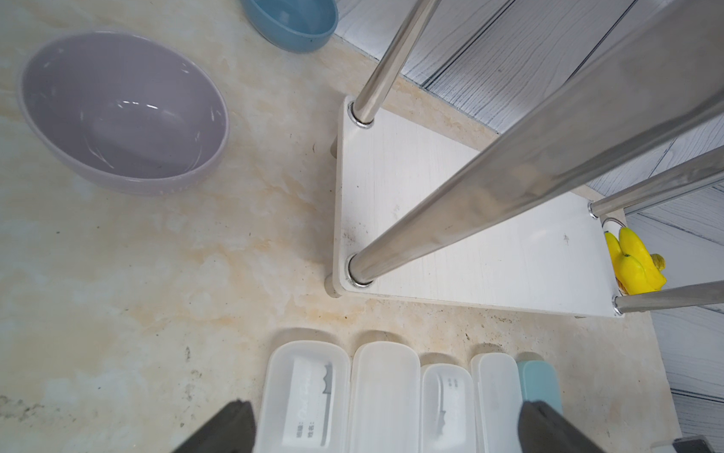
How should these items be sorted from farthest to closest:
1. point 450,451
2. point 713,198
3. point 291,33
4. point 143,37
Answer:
point 713,198
point 291,33
point 450,451
point 143,37

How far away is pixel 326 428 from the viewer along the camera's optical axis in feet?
0.809

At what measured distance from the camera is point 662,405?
0.529 m

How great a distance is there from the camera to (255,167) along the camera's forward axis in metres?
0.307

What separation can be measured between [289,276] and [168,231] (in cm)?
10.7

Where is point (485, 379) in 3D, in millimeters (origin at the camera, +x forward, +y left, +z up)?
(336, -153, -177)

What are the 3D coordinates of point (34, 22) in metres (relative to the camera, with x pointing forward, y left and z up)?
(0.263, 0.265, 0.155)

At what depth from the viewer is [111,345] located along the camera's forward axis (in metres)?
0.213

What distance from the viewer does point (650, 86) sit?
0.259 ft

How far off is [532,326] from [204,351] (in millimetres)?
438

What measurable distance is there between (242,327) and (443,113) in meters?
0.427

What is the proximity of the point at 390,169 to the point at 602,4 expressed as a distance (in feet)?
1.289

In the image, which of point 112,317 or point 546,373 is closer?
point 112,317

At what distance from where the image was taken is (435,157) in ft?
1.123

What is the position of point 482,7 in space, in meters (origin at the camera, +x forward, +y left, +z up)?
(0.409, -0.169, 0.283)

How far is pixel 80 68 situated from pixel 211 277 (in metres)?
0.164

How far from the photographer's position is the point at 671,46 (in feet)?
0.245

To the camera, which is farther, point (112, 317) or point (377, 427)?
point (377, 427)

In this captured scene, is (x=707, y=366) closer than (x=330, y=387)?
No

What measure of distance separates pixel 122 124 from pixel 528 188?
0.300 m

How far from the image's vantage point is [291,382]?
0.812 feet

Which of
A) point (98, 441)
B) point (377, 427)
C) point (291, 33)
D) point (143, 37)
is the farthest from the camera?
point (291, 33)

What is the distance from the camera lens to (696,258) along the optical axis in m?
0.610
